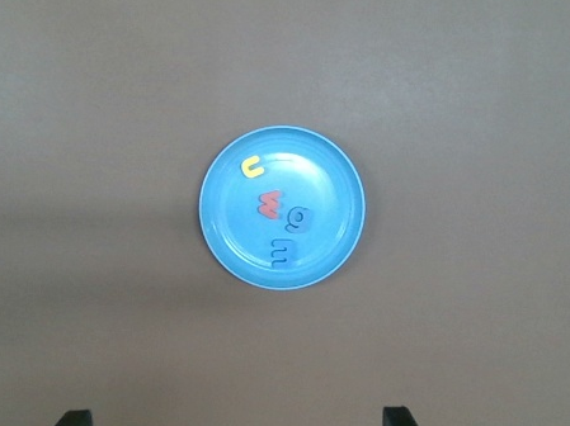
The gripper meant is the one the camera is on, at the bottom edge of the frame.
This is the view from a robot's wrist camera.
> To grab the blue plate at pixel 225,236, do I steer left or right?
left
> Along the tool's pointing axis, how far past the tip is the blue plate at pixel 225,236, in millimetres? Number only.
446
